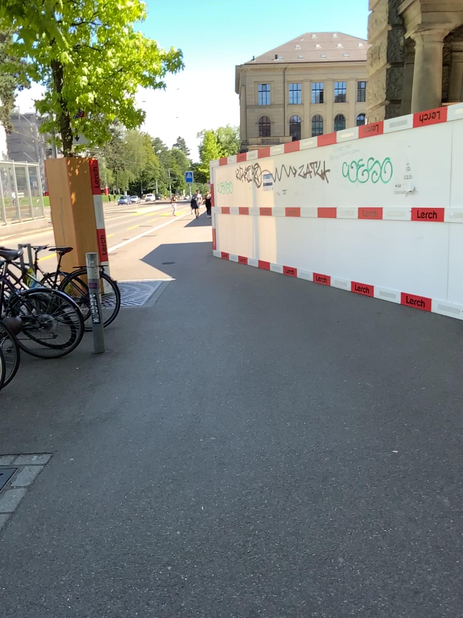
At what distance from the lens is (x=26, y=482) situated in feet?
8.93

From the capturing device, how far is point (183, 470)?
274 cm

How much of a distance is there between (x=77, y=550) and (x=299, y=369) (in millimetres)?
2357

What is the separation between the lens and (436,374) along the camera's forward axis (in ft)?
12.8

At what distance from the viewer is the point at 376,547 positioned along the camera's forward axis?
81.8 inches

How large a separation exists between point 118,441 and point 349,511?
4.79 feet

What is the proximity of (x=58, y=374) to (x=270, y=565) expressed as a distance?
2.81 m

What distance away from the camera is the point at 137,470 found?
2.77m

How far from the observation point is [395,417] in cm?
321

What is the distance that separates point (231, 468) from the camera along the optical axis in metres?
2.73

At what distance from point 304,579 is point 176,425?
1517mm

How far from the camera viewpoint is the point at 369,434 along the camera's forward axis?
9.89 feet

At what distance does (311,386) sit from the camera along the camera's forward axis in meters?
3.79

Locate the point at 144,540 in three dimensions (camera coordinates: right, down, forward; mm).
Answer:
(-377, 1001, 2207)

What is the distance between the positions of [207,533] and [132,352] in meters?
2.73

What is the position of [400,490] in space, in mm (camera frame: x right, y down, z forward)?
(800, 870, 2451)

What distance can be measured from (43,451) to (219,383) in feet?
4.52

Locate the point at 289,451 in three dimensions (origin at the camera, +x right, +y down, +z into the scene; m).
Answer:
(0.32, 0.80, 2.87)
